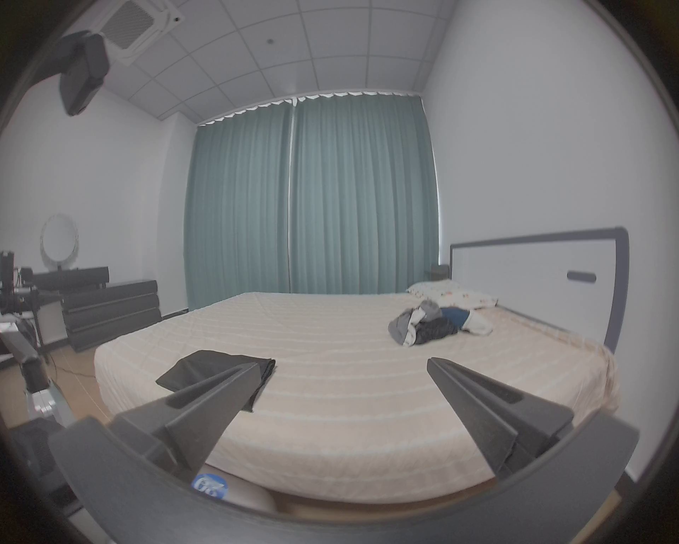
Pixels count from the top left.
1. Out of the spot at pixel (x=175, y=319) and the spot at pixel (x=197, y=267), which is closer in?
spot at pixel (x=175, y=319)
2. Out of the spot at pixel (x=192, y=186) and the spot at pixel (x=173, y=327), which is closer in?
spot at pixel (x=173, y=327)
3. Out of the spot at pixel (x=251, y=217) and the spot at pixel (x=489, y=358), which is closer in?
spot at pixel (x=489, y=358)
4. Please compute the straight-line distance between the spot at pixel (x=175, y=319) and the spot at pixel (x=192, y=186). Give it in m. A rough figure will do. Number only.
2.3
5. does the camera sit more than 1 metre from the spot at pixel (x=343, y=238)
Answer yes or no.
Yes.
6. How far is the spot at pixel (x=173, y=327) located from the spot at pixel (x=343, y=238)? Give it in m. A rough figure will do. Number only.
1.7
